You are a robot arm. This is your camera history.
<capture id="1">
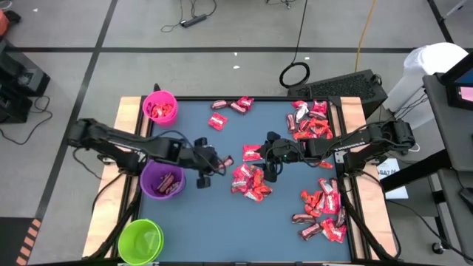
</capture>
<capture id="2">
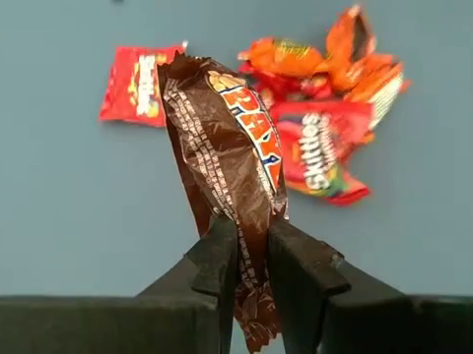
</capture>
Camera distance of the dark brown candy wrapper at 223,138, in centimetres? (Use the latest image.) About 10.5 cm
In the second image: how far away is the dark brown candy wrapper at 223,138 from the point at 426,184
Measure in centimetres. About 21.5 cm
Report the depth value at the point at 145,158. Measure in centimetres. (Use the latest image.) About 26.5 cm
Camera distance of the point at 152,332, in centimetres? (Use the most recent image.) About 3.4 cm
